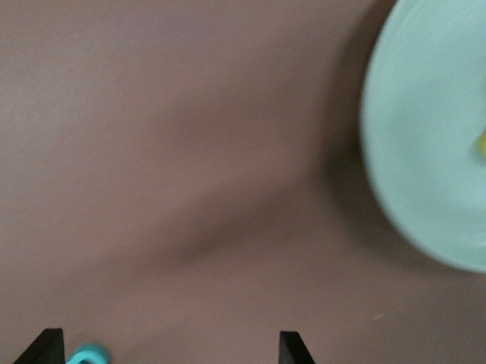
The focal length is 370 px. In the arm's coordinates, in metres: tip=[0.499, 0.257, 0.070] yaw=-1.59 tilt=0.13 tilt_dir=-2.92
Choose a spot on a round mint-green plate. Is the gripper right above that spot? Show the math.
Round mint-green plate: pixel (431, 103)
Going straight down, the gripper lands at: (177, 269)
Offset right in the picture ≈ 0.147 m
Offset up in the picture ≈ 0.103 m
Picture right, in the arm's axes = (cos(yaw), sin(yaw)) = (cos(-1.59), sin(-1.59)) = (-0.019, -1.000)
Picture up, in the arm's axes = (-sin(yaw), cos(yaw)) = (1.000, -0.019)
Move = offset right × picture right + offset up × picture up = 0.147 × (-0.019, -1.000) + 0.103 × (1.000, -0.019) = (0.100, -0.149) m
Goal = tip + move = (0.499, 0.257) + (0.100, -0.149) = (0.599, 0.108) m
Distance to move = √(0.100² + (-0.149)²) = 0.179 m
Lined up (within 0.02 m)? 0.179 ≥ 0.02, so no
